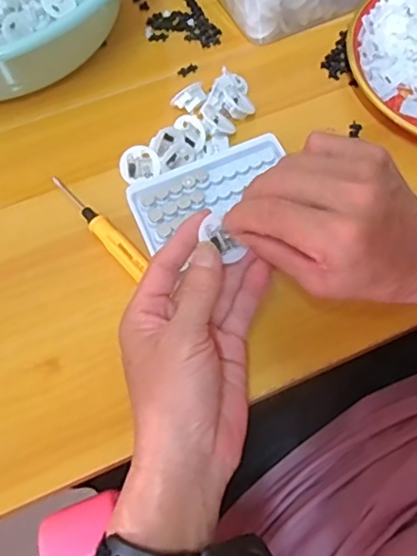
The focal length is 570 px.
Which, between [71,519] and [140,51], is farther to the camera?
[140,51]

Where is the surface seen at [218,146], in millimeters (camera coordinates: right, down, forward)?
(9, -110, 459)

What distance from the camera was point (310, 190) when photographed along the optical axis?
30.5 cm

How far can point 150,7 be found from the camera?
538 millimetres

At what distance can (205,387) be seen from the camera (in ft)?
1.059

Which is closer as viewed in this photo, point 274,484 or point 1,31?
point 274,484

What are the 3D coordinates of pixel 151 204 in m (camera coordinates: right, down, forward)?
(-0.044, -0.058, 0.438)

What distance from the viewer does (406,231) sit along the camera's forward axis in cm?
30.8

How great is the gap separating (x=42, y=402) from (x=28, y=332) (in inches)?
2.08

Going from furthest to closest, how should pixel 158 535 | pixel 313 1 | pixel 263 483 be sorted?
pixel 313 1 > pixel 263 483 > pixel 158 535

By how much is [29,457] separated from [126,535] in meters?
0.105

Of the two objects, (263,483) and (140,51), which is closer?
(263,483)

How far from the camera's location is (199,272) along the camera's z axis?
342 mm

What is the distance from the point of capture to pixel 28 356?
0.417 m

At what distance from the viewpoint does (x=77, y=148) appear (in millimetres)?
478

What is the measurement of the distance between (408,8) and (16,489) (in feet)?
1.600

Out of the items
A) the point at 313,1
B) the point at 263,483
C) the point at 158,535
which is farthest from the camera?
the point at 313,1

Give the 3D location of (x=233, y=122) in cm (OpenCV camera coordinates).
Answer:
(2.2, -13.6, 48.0)

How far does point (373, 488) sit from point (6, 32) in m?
0.478

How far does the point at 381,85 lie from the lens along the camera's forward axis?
1.571 ft

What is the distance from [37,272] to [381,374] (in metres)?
0.266

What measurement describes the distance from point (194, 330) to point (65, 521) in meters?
0.152

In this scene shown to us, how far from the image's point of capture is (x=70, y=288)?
1.435 feet
